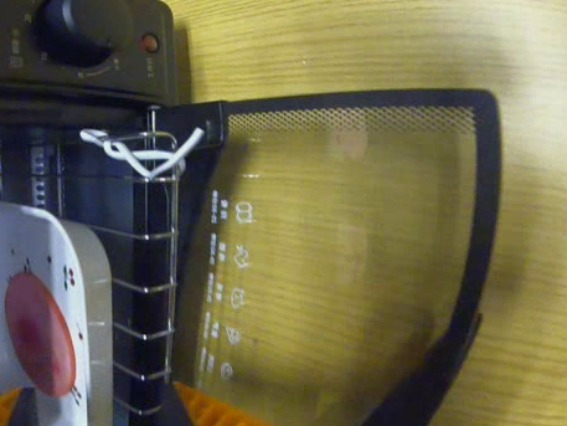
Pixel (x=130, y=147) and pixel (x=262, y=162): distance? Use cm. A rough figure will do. 7
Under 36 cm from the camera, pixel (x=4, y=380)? Yes.
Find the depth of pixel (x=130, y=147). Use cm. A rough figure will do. 16
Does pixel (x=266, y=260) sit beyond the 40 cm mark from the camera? No.
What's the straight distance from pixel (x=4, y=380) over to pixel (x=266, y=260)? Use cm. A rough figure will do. 20
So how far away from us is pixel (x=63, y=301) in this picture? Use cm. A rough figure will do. 16
